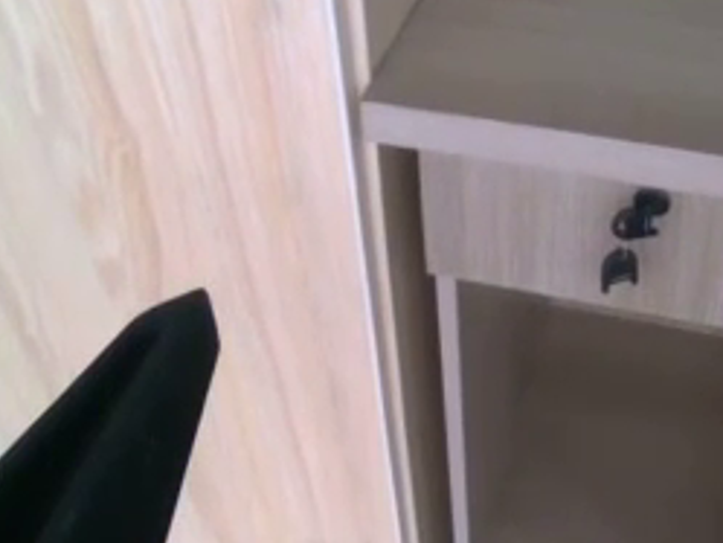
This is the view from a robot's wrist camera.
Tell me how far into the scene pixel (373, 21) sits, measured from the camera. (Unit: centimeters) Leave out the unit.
56.4
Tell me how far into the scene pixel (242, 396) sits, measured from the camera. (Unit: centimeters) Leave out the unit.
81.6
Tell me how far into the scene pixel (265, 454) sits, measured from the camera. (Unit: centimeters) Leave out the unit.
87.0
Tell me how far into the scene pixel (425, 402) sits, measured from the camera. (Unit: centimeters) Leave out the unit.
80.8
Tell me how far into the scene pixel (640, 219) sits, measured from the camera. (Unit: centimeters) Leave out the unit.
54.2
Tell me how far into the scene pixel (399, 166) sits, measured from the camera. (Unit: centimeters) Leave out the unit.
62.7
